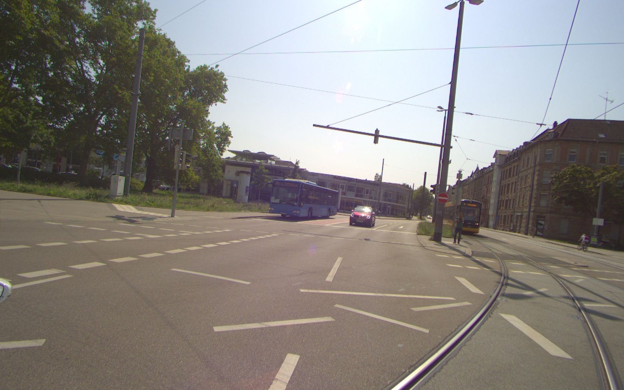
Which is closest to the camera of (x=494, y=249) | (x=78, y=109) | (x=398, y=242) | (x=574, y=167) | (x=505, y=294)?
(x=505, y=294)

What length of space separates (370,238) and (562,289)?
8.44m

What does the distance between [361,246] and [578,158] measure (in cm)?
5572

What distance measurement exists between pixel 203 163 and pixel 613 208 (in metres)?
52.3

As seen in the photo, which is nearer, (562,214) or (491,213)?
(562,214)

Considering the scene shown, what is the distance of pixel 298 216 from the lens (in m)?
28.1

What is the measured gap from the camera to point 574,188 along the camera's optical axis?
42.7 m

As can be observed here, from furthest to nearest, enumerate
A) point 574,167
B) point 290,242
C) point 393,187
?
point 393,187 > point 574,167 > point 290,242

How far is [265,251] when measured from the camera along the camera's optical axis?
8.57 metres

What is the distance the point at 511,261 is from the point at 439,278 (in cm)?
751

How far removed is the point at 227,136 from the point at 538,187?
50.2 meters

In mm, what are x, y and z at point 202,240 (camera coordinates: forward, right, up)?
(9211, -3175, -1025)

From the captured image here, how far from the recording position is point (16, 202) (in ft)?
41.6

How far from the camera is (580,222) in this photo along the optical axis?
4989cm

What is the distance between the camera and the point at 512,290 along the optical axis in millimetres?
7468

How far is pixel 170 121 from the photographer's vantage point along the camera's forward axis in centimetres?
3715

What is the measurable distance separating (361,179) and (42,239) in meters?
65.7

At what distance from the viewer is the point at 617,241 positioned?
48.8 metres

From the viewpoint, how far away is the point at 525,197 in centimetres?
5818

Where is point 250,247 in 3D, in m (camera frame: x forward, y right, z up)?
(9.04, -1.78, -1.18)

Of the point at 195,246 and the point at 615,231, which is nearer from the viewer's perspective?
the point at 195,246

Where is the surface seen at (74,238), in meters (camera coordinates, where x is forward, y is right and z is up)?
(7.28, -5.43, -0.75)

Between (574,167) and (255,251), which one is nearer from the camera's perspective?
(255,251)
